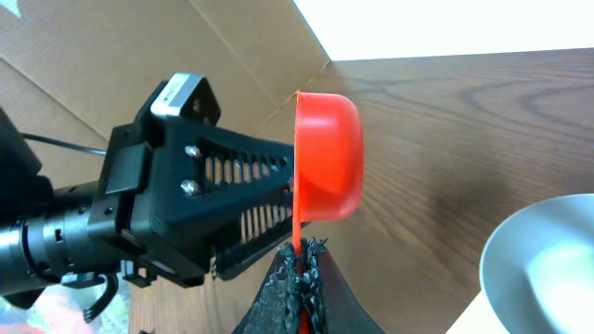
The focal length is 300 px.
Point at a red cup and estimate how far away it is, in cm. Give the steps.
Location: (328, 156)
Opposite edges: (295, 172), (362, 173)
Apparent size = √((362 − 295)² + (173 − 172)²) = 67 px
Physical size ≈ 2.4 cm
Depth = focal length × physical size ÷ apparent size = 300 × 2.4 ÷ 67 = 10.7 cm
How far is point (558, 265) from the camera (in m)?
0.216
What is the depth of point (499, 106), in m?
0.406
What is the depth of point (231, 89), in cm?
83.2
